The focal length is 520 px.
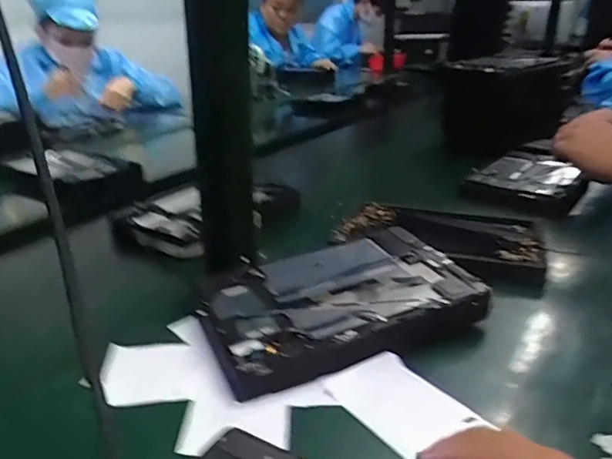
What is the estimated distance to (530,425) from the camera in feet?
1.190

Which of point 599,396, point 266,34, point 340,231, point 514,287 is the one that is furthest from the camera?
point 266,34

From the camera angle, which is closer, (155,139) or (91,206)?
(91,206)

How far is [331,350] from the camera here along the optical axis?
411 millimetres

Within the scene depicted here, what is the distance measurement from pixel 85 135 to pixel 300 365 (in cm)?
101.6

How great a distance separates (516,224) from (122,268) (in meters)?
0.545

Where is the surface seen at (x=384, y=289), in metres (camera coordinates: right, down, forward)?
(0.072, 0.055, 0.476)

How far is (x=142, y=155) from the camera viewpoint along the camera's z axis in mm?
1575

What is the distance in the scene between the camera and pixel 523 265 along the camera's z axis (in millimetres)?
562

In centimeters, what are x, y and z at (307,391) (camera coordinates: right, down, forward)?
(0.1, 12.3, 39.3)

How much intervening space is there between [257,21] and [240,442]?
197.6 cm

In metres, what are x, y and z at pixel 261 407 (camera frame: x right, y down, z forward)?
(-0.033, 0.132, 0.386)

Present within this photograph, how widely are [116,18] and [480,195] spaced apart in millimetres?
1300

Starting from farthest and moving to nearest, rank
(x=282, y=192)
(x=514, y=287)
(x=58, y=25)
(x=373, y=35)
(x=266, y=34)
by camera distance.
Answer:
(x=373, y=35) > (x=266, y=34) > (x=58, y=25) > (x=282, y=192) > (x=514, y=287)

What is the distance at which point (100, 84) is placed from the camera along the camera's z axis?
1550 millimetres

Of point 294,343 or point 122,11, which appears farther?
point 122,11

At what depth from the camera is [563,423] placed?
36.5 cm

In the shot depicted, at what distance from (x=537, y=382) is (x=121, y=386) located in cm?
32.9

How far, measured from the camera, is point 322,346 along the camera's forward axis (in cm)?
41.1

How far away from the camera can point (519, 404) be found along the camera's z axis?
38.4cm

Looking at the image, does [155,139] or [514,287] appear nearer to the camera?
[514,287]

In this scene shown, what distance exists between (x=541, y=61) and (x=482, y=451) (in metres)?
0.946

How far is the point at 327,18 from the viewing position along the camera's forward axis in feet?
8.069
